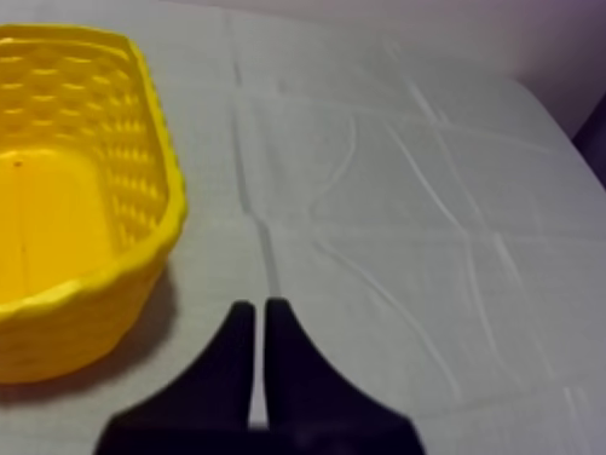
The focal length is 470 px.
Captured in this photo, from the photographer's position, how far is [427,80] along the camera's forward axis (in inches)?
24.34

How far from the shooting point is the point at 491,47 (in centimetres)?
71.4

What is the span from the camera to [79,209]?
0.306 meters

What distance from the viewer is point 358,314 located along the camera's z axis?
33.0 cm

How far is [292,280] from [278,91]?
0.771ft

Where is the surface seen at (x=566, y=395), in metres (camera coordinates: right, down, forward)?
(0.229, 0.143, 0.341)

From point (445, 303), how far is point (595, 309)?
0.211m

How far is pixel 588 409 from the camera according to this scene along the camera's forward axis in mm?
338

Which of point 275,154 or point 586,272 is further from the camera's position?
point 586,272

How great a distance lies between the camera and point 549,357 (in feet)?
1.188

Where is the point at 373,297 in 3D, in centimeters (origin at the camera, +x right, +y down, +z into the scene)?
(5.2, 5.1, 34.4)

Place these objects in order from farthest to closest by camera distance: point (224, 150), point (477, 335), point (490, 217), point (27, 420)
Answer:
1. point (490, 217)
2. point (224, 150)
3. point (477, 335)
4. point (27, 420)

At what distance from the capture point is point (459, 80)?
66.3 centimetres

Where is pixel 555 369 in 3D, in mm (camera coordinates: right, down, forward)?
(222, 123, 355)

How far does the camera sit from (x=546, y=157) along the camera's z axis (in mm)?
604

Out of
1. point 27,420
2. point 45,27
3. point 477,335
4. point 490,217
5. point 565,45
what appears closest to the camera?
point 27,420

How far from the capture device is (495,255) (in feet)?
1.389

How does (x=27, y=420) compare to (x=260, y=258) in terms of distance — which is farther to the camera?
(x=260, y=258)

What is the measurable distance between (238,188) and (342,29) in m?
0.391

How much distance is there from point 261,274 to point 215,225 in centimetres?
5.1

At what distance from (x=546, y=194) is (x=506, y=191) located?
0.263 ft

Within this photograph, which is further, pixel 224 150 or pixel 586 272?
pixel 586 272

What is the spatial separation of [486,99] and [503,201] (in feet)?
0.779
